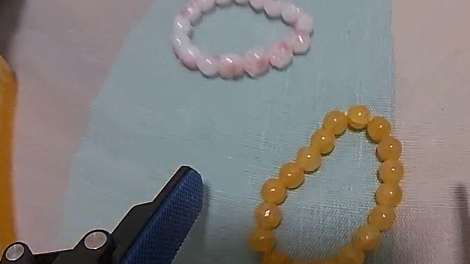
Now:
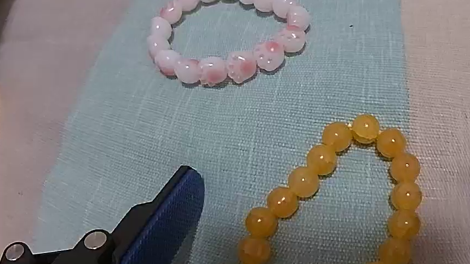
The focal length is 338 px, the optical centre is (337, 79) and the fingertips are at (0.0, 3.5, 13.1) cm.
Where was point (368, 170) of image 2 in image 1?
[360, 151]
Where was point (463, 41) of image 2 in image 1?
[444, 48]
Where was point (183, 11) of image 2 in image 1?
[202, 12]
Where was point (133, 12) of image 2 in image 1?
[154, 10]
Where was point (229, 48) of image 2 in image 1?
[245, 46]
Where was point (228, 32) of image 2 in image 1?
[243, 32]
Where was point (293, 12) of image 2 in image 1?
[300, 19]
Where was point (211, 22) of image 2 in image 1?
[226, 23]
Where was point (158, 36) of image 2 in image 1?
[180, 33]
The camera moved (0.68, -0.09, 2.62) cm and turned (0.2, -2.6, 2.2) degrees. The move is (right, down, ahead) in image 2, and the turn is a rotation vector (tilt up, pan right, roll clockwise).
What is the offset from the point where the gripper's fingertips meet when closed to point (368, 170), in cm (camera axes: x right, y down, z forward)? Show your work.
Match in image 1: (360, 151)
Lens distortion: small
Corrected for the turn = (360, 151) rotated by (-0.2, 2.6, -2.2) degrees = (378, 151)
Disparity in y = 151 − 170 = -19 px
Pixels from centre = 151 − 79 = 72 px
Depth = (focal length × move down − pixels from centre × move ahead) / disparity = (338 × (-0.09) − 72 × 2.62) / (-19) = (-30.42 − 188.64) / (-19) = -219.06 / (-19) = 11.5 cm
Right of the camera = (x − centre x) × depth / focal length = (368 − 337) × 11.5 / 338 = 1.1 cm
Down from the camera = (y − centre y) × depth / focal length = (170 − 79) × 11.5 / 338 = 3.1 cm
Offset = (right, down, depth) − fingertips = (1.1, 3.1, 11.5) − (0.0, 3.5, 13.1) = (1.1, -0.4, -1.6) cm
Would closing now pinch that exact spot? yes
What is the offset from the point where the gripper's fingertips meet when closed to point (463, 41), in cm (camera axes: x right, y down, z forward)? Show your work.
Match in image 1: (444, 48)
Lens distortion: small
Corrected for the turn = (444, 48) rotated by (-0.2, 2.6, -2.2) degrees = (460, 44)
Disparity in x = 460 − 463 = -3 px, too small to triangulate
Depth ≈ 14.4 cm
Right of the camera ≈ 5.7 cm
Down from the camera ≈ -1.7 cm
Offset = (right, down, depth) − fingertips = (5.7, -1.7, 14.4) − (0.0, 3.5, 13.1) = (5.7, -5.2, 1.3) cm
Would closing now pinch that exact spot? no
